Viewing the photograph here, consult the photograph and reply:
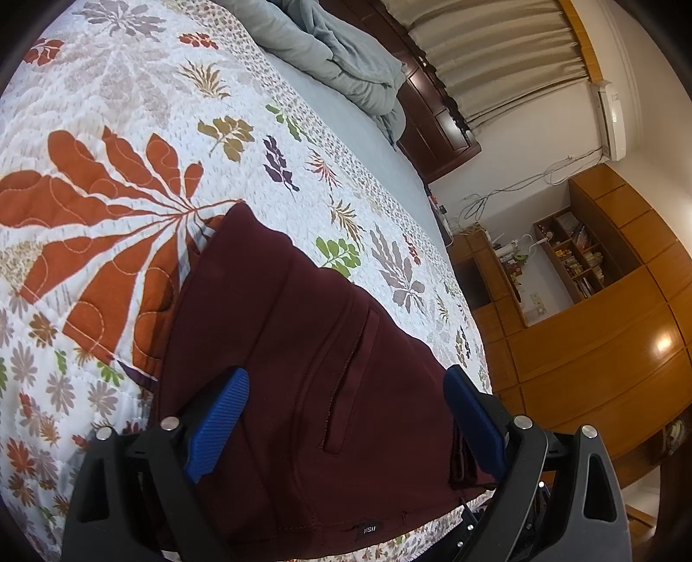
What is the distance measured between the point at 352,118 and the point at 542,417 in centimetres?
189.8

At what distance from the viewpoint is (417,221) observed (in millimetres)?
850

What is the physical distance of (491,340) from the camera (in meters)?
1.727

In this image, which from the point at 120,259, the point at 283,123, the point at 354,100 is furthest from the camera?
the point at 354,100

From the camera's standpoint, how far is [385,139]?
1.201 metres

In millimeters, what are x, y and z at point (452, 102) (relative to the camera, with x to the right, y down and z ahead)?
(773, -1402, 1443)

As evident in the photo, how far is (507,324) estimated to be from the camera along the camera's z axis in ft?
5.570

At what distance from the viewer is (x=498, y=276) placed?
6.417ft

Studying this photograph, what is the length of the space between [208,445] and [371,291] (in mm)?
283

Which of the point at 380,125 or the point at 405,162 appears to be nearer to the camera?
the point at 380,125

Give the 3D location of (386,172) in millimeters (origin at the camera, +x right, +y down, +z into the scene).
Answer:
(135, -410, 818)

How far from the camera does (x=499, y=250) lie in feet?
6.900

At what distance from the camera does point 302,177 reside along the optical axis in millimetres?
319

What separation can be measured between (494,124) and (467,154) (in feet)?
1.246

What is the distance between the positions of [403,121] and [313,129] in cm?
115.5

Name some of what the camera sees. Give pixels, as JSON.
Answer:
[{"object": "crumpled grey-blue duvet", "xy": [337, 56]}, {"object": "floral quilt", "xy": [108, 182]}]

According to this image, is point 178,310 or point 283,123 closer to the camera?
point 178,310

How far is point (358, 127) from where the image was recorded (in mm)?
829
